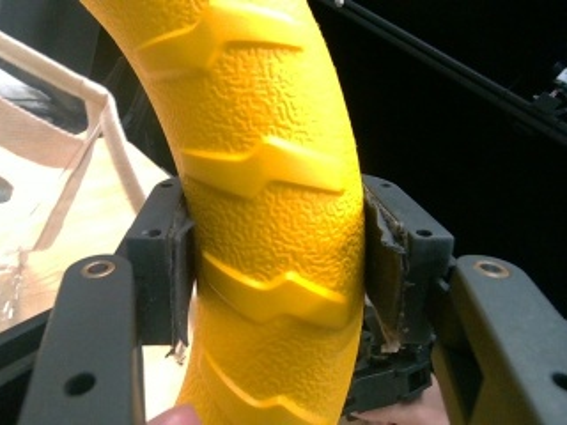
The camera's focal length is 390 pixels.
Prompt: I need the actual distance from point [507, 71] to point [335, 305], not the on-screen one. Measure in cm. Round it. Digits only.
Response: 114

Prompt: What's the camera depth reading for point [442, 250] in cm? Round it. Digits only.
Response: 8

Prompt: Please tell me the depth of point [514, 247] as seen from the camera. Measure in cm. Round it. Digits only.
Response: 108

Prompt: Guess how far point [396, 337] is from the lens. Measure in cm. Round it. Digits only.
Response: 9

Prompt: Identify the one closer to the camera: point [371, 349] or point [261, 158].
Response: point [261, 158]

Prompt: does the camera sit more than 60 centimeters from point [507, 71]
Yes or no?
Response: Yes.

